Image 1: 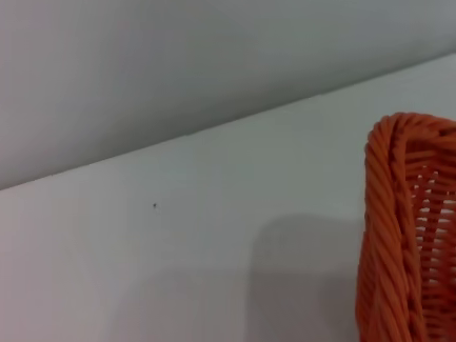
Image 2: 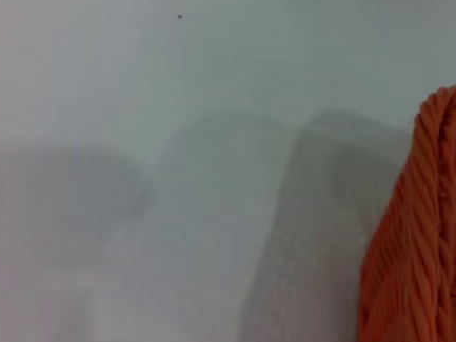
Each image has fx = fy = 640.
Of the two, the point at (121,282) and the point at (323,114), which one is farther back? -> The point at (323,114)
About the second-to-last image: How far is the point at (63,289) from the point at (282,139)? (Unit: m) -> 0.181 m
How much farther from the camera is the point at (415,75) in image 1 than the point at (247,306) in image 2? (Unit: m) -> 0.221 m
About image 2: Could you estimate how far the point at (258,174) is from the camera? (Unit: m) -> 0.329 m
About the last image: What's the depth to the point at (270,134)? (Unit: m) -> 0.342 m
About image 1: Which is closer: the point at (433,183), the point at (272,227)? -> The point at (433,183)
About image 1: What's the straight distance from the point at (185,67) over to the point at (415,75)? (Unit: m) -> 0.206 m
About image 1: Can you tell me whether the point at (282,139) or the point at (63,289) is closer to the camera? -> The point at (63,289)
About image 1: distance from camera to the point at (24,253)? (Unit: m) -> 0.375 m
